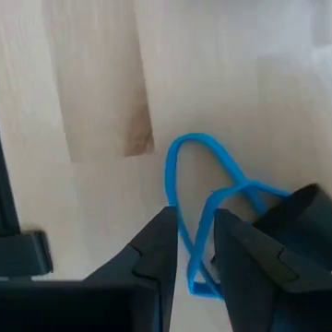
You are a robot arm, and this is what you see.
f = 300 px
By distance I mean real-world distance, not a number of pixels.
**Question:** Work out how far point <2, 186> is from point <58, 249>. Use a full sentence.
**Answer:** The distance separating point <2, 186> and point <58, 249> is roughly 49 mm.

**Question:** Could you estimate how far point <130, 229> is from the camera? Use a full sentence.
**Answer:** The camera is separated from point <130, 229> by 147 mm.

**Question:** Point <280, 50> or point <58, 249>, farther from camera? Use a full sentence.
**Answer:** Seen from the camera, of point <280, 50> and point <58, 249> the further one is point <58, 249>.

